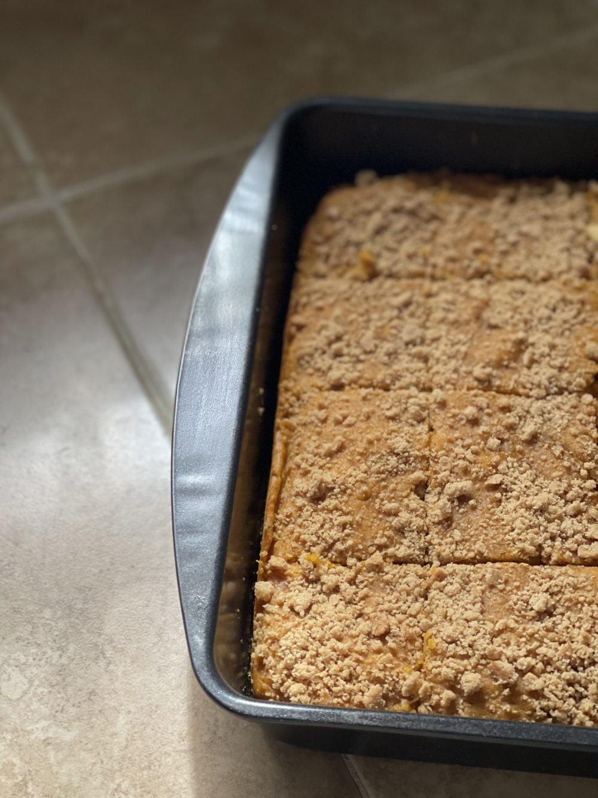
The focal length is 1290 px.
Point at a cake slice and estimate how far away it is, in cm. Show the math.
Pixel: (348, 475)
Edges: (327, 561), (370, 390)
Size in the image = √((370 − 327)² + (561 − 390)²) = 176 px
True size ≈ 5.6 cm
Distance from the camera = focal length × true size / size in the image = 1290 × 5.6 / 176 = 41.0 cm
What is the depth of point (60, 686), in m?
0.414
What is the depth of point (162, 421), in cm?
47.6
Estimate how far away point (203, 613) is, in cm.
36.7
